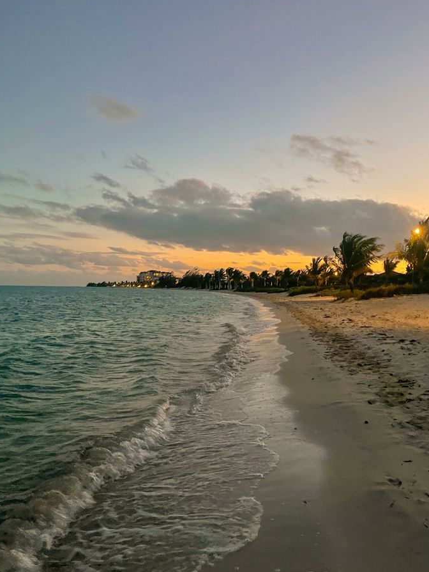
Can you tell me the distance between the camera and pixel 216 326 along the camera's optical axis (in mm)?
26172

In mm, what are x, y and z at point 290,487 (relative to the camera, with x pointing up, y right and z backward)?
(-2523, 942, -4595)

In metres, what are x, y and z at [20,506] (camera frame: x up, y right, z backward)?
(-2.76, -2.43, -4.55)

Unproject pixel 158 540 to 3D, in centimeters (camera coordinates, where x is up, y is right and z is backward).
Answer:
(-262, -57, -376)

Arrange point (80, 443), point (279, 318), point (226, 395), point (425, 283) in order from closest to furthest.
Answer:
point (80, 443) < point (226, 395) < point (279, 318) < point (425, 283)

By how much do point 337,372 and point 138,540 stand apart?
761cm

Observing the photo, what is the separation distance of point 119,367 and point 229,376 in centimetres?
429

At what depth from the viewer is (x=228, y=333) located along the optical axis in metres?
21.9

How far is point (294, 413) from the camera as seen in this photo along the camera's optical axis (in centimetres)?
750

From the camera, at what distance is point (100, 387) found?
34.4ft

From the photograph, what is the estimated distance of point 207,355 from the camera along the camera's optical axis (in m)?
15.0

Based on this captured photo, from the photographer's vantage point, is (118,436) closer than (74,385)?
Yes

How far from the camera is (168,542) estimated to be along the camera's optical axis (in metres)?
3.70

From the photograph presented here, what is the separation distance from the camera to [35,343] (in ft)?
63.8

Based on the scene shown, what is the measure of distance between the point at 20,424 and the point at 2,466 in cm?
209

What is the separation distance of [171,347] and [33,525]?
13143mm

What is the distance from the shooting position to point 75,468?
18.1ft

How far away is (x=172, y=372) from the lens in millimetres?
12178

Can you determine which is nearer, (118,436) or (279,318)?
(118,436)

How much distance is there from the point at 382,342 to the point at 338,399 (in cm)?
641

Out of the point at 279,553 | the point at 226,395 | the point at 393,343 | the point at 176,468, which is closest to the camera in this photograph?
the point at 279,553

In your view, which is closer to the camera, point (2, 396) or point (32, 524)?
point (32, 524)

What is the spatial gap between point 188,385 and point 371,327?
439 inches
